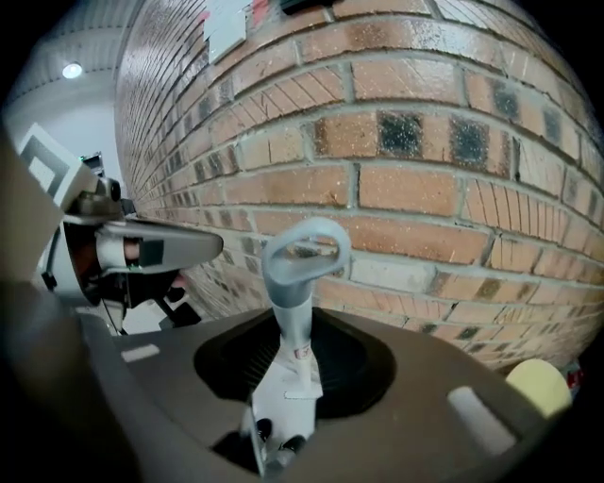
Question: Is the point at (417, 232) less than 9 inches from the camera?
1) Yes
2) No
Answer: 1

Question: Tell me which of the point at (188, 137) and the point at (305, 181) sits nearer to the lens.
1) the point at (305, 181)
2) the point at (188, 137)
Answer: 1

Question: For the point at (310, 189) and the point at (406, 206), whose distance to the camera is larger?
1) the point at (406, 206)
2) the point at (310, 189)
Answer: 2

Question: How far off is the point at (388, 133) from whoever took this picture?
1) 3.0 inches
2) 4.4 inches
Answer: 2

